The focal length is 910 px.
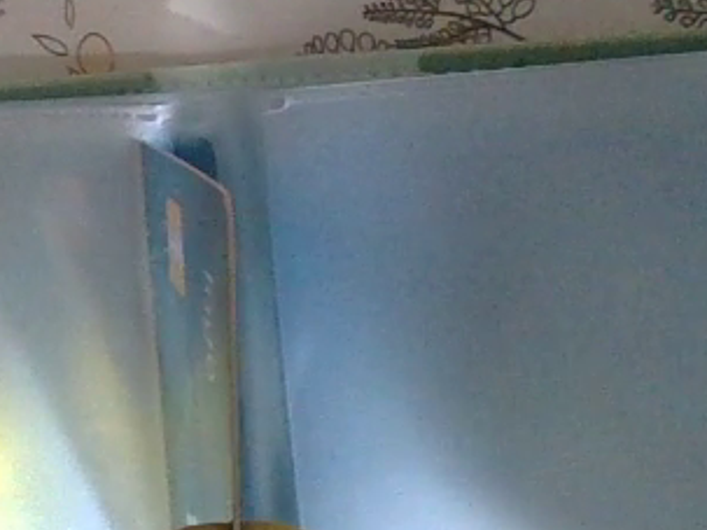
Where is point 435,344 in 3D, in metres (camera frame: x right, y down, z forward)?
(0.009, 0.009, 0.108)

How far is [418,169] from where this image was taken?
0.338ft

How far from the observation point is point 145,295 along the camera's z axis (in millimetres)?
130

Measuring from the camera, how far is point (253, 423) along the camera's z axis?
0.12m

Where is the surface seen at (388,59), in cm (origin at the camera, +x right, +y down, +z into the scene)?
(0.4, -2.5, 11.3)

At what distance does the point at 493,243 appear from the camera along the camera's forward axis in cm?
10.1

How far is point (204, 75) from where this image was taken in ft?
0.41

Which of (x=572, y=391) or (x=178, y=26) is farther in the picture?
(x=178, y=26)

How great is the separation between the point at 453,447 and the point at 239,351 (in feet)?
0.10

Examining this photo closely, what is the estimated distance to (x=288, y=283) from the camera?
115mm

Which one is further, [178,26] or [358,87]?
[178,26]

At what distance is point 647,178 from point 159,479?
0.276 ft

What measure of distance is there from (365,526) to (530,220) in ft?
0.15

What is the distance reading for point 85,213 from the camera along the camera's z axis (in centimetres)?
13.1

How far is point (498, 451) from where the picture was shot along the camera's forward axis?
4.25 inches

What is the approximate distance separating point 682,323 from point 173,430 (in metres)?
0.07

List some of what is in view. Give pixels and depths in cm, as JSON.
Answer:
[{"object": "blue card", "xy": [199, 344], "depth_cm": 12.3}, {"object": "open card holder", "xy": [521, 321], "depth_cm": 10.3}]
